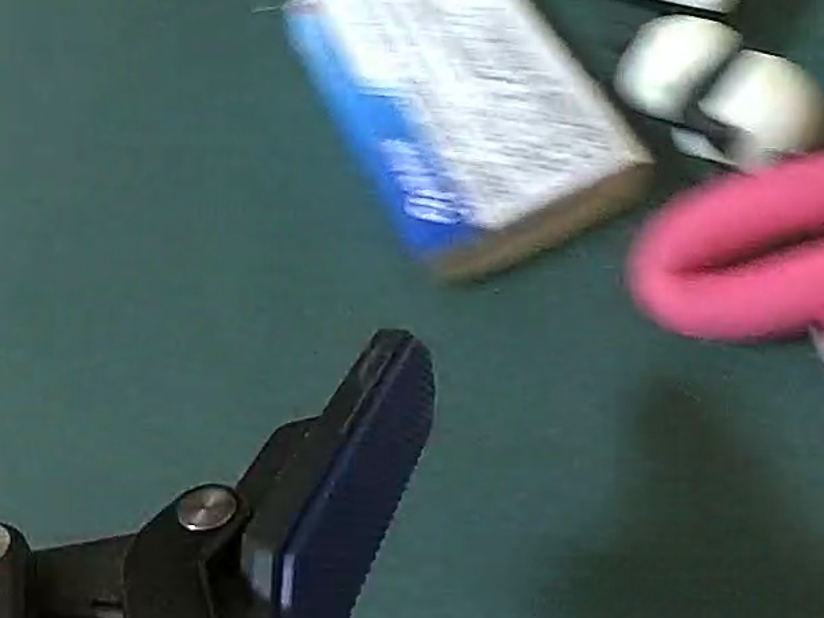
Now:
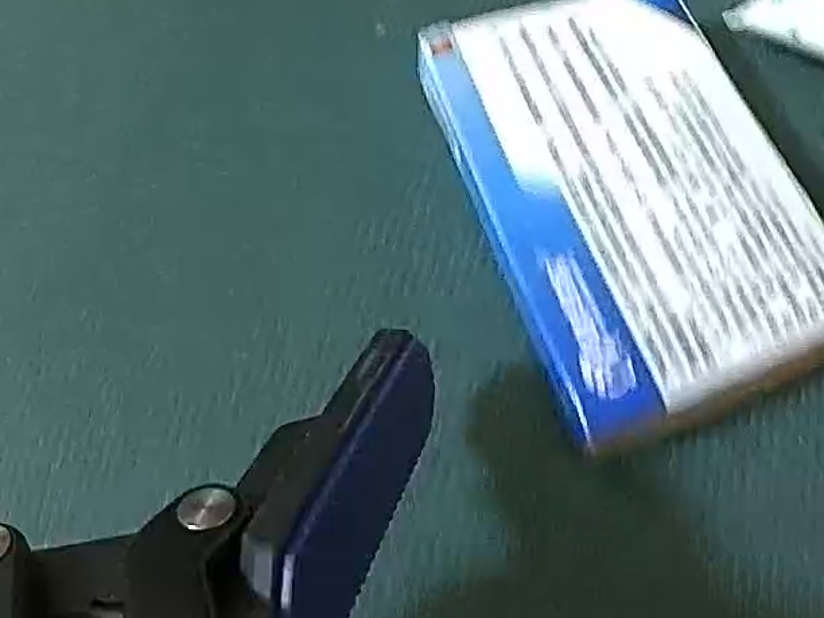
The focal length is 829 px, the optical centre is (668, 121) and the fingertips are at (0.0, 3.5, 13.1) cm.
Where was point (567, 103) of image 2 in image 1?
[400, 36]
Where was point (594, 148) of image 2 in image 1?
[421, 64]
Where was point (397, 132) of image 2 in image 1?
[277, 80]
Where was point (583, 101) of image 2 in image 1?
[413, 34]
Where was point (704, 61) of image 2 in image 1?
out of view
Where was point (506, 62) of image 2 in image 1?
[351, 15]
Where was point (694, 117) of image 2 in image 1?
[500, 36]
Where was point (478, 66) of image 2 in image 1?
[329, 22]
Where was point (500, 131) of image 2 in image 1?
[352, 61]
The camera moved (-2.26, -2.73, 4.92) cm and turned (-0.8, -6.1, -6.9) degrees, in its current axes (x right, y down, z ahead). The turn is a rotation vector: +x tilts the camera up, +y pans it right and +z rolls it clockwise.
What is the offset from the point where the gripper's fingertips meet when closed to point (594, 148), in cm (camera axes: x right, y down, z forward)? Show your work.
In image 1: (421, 64)
Lens distortion: small
Corrected for the turn = (421, 64) rotated by (0.8, 6.1, 6.9) degrees = (523, 31)
Disparity in y = 31 − 148 = -117 px
Pixels from centre = 31 − 121 = -90 px
Depth = (focal length × move down − pixels from centre × move ahead) / disparity = (829 × (-2.73) − (-90) × 4.92) / (-117) = (-2263.17 − (-442.8)) / (-117) = -1820.37 / (-117) = 15.6 cm
Right of the camera = (x − centre x) × depth / focal length = (594 − 668) × 15.6 / 829 = -1.4 cm
Down from the camera = (y − centre y) × depth / focal length = (148 − 121) × 15.6 / 829 = 0.5 cm
Offset = (right, down, depth) − fingertips = (-1.4, 0.5, 15.6) − (0.0, 3.5, 13.1) = (-1.4, -3.0, 2.5) cm
Between the fingers? no
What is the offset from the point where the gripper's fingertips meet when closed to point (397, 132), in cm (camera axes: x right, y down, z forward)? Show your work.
In image 1: (277, 80)
Lens distortion: too large to triangulate
Depth ≈ 16.1 cm
Right of the camera ≈ -5.5 cm
Down from the camera ≈ 0.2 cm
Offset = (right, down, depth) − fingertips = (-5.5, 0.2, 16.1) − (0.0, 3.5, 13.1) = (-5.5, -3.3, 3.0) cm
Between the fingers? no
